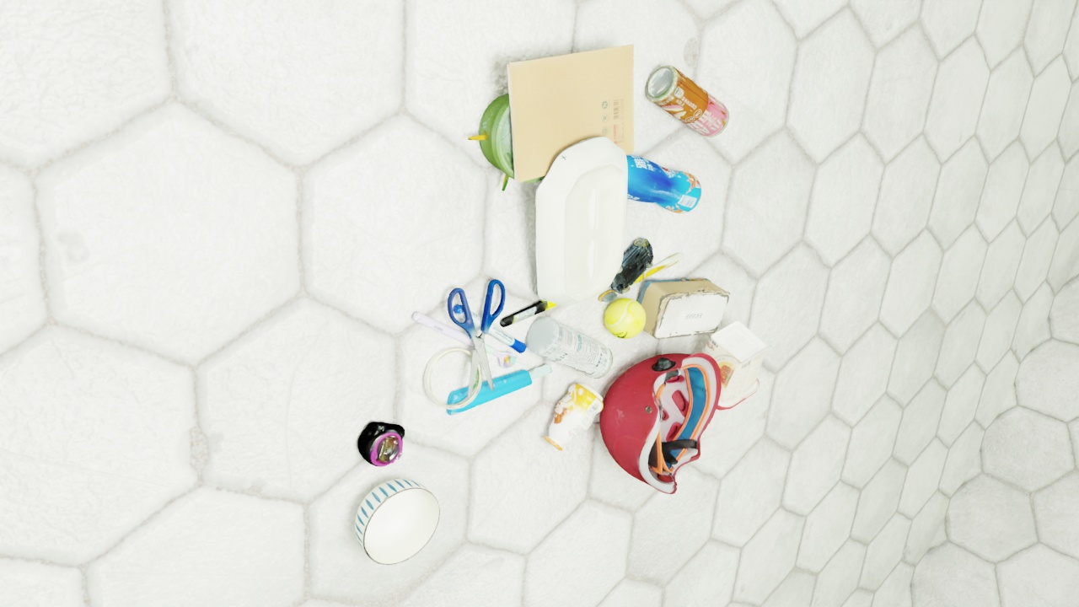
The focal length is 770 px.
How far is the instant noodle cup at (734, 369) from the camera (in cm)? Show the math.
Opposite edges: (733, 321), (733, 407)
Actual size ≈ 15.2 cm
Apparent size = 407 - 321 = 86 px
Depth = focal length · actual size / apparent size = 770 · 15.2 / 86 = 136.1 cm
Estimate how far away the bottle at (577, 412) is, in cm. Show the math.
Opposite edges: (592, 389), (551, 445)
Actual size ≈ 11.0 cm
Apparent size = √((592 - 551)² + (445 - 389)²) = 69 px
Depth = focal length · actual size / apparent size = 770 · 11.0 / 69 = 122.8 cm
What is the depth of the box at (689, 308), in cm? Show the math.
Opposite edges: (639, 301), (729, 297)
Actual size ≈ 15.2 cm
Apparent size = √((729 - 639)² + (301 - 297)²) = 90 px
Depth = focal length · actual size / apparent size = 770 · 15.2 / 90 = 130.0 cm
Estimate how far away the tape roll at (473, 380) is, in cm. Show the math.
Opposite edges: (453, 347), (453, 410)
Actual size ≈ 8.8 cm
Apparent size = 410 - 347 = 63 px
Depth = focal length · actual size / apparent size = 770 · 8.8 / 63 = 107.6 cm
